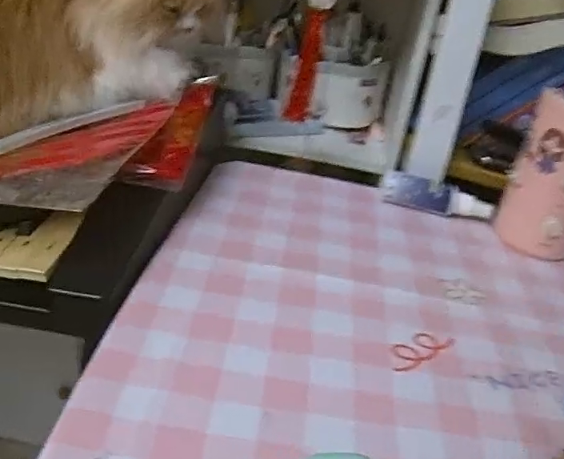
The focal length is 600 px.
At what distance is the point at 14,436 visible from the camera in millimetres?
1019

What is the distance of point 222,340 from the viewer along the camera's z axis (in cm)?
37.3

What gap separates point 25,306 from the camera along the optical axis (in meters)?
0.396

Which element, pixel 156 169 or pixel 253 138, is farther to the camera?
pixel 253 138

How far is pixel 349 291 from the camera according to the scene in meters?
0.447

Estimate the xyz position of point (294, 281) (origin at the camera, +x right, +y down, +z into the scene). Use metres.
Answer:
(0.009, 0.039, 0.448)

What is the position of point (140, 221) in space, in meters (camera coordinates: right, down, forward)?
(-0.108, -0.009, 0.453)

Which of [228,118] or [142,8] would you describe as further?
[228,118]

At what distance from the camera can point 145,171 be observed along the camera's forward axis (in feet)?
1.559

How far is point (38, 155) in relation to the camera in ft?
1.400

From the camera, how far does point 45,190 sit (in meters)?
0.378

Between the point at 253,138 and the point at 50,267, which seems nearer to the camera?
the point at 50,267

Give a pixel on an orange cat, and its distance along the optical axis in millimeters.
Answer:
(5, 42), 463 millimeters

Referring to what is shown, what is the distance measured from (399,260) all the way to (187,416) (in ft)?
0.848

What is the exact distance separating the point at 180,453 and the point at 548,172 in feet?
1.408

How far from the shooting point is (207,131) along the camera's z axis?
23.51 inches

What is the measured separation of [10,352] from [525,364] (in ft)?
2.700

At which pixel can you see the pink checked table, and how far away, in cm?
[308,298], 43.2 cm
